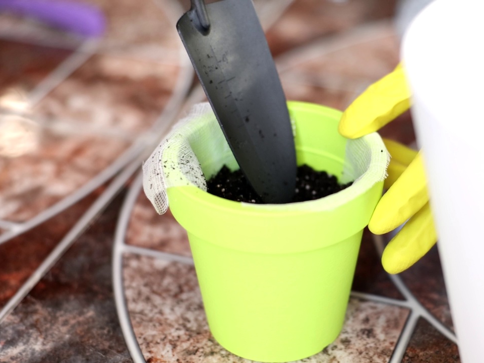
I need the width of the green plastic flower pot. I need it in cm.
10.7
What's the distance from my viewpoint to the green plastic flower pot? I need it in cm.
50.6
